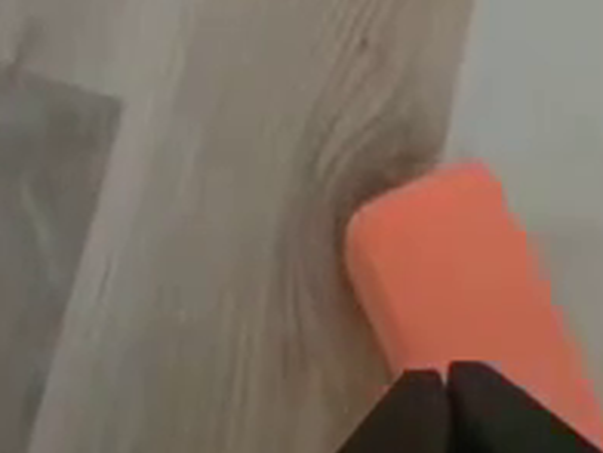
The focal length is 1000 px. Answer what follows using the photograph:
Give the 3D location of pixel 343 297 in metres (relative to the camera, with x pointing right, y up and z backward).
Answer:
(0.006, -0.009, -0.133)

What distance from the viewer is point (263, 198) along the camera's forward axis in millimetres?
133

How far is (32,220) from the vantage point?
0.125m

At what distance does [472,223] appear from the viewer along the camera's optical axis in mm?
130

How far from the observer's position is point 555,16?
0.490 feet

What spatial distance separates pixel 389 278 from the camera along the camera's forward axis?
0.126 m

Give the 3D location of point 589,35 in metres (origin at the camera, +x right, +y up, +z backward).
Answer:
(0.044, 0.029, -0.150)

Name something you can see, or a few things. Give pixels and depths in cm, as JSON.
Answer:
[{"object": "orange stick", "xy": [429, 257], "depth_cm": 12.8}]

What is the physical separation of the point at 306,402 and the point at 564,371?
0.111 feet

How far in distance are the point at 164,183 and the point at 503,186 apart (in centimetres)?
4.8

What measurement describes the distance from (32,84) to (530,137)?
0.228ft

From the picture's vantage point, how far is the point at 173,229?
129 mm

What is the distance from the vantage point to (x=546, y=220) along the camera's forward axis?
143 mm

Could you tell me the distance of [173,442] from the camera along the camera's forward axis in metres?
0.125

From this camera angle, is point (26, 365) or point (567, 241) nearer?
point (26, 365)

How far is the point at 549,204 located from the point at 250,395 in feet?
0.169
